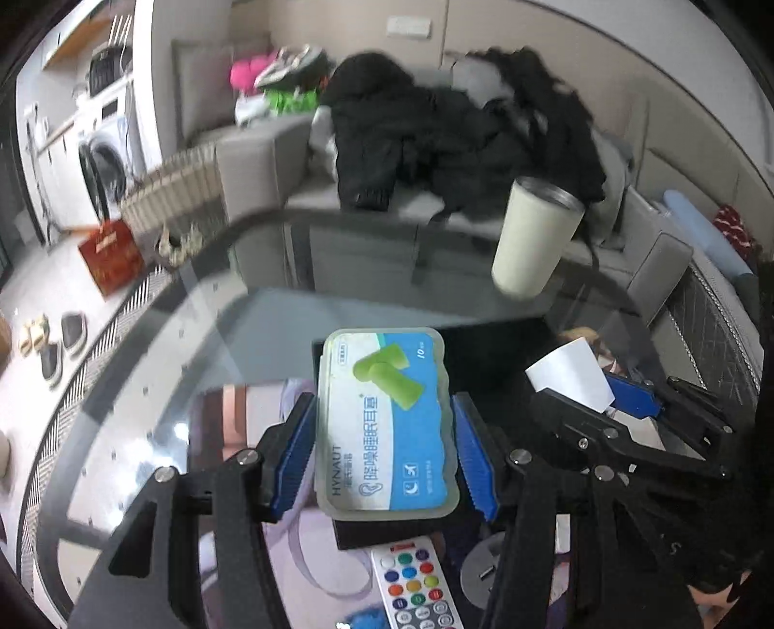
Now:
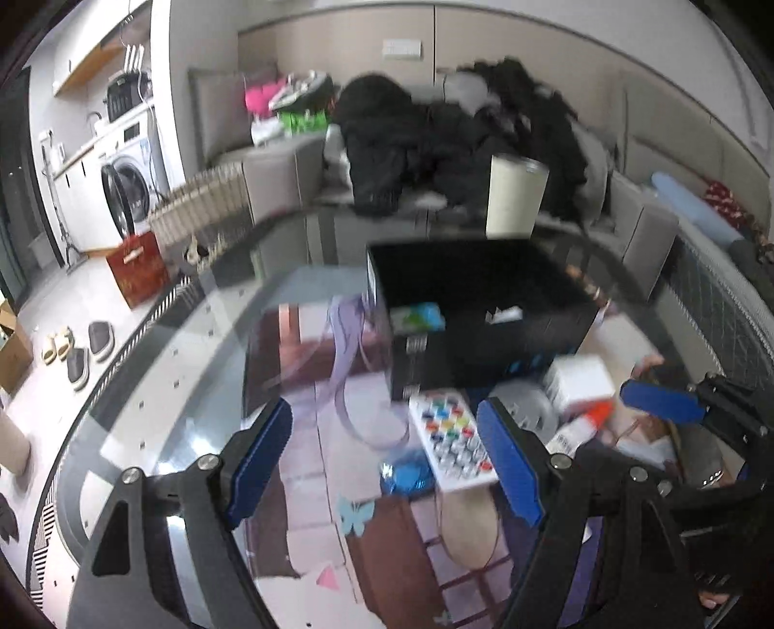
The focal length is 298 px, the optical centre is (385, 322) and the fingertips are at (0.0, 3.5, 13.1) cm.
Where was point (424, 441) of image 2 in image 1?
[386, 605]
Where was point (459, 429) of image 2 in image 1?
[425, 593]
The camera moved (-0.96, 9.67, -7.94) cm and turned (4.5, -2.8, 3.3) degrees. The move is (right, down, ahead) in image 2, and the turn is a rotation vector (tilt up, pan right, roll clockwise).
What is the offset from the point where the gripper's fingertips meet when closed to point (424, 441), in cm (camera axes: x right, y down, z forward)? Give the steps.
Match in image 1: (386, 605)
Lens distortion: too large to triangulate
Estimated depth ≈ 17.8 cm
Right of the camera ≈ 2.5 cm
Down from the camera ≈ 7.6 cm
Offset = (right, down, depth) - fingertips = (2.5, 7.6, 17.8) - (0.0, 3.5, 13.1) = (2.5, 4.1, 4.7) cm
Between the fingers? no
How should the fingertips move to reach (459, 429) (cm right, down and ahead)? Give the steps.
Match in image 1: (425, 593)
Lens distortion: too large to triangulate
Estimated depth ≈ 18.5 cm
Right of the camera ≈ 4.9 cm
Down from the camera ≈ 7.1 cm
Offset = (right, down, depth) - fingertips = (4.9, 7.1, 18.5) - (0.0, 3.5, 13.1) = (4.9, 3.6, 5.4) cm
Between the fingers? no
